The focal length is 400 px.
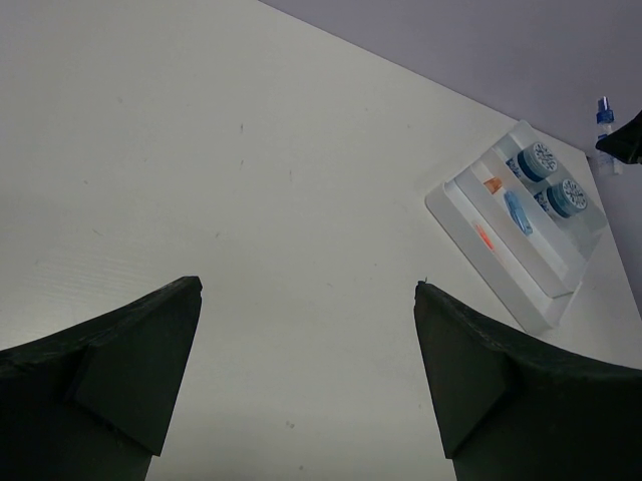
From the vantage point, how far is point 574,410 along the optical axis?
2.13 inches

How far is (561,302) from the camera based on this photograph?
2.034ft

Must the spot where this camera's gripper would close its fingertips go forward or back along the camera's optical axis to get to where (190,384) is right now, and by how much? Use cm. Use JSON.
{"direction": "forward", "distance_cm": 21.4}

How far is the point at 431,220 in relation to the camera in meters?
0.593

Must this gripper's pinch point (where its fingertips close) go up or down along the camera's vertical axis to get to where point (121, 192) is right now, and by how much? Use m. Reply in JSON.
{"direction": "up", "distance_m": 0.070}

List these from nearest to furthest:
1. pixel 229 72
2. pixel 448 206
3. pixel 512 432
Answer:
pixel 512 432, pixel 229 72, pixel 448 206

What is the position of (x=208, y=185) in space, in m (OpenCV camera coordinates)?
(-0.130, -0.067, 0.452)

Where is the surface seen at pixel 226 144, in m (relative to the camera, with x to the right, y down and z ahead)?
(-0.117, -0.122, 0.485)

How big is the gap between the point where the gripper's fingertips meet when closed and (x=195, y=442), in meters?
0.275

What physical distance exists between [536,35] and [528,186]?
254mm

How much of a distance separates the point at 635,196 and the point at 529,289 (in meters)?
0.443

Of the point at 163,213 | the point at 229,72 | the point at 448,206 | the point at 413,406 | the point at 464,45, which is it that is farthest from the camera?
the point at 464,45

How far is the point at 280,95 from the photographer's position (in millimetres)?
557

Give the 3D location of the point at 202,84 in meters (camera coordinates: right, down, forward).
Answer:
(-0.153, -0.205, 0.505)

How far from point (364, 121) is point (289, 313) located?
33.8 cm

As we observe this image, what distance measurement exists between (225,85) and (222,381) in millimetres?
373

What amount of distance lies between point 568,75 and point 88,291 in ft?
2.795

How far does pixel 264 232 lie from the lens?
461 mm

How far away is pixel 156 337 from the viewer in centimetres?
11.2

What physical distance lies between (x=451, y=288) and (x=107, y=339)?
0.526 metres

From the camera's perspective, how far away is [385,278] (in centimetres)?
51.2

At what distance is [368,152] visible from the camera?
0.592m

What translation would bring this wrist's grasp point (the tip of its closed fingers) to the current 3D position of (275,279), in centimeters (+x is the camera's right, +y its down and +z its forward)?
(-4.5, 2.3, 29.4)

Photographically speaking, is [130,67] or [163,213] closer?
[163,213]

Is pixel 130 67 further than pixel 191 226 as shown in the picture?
Yes

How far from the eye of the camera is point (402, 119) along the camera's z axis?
65.9 centimetres

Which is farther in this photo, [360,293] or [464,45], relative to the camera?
[464,45]
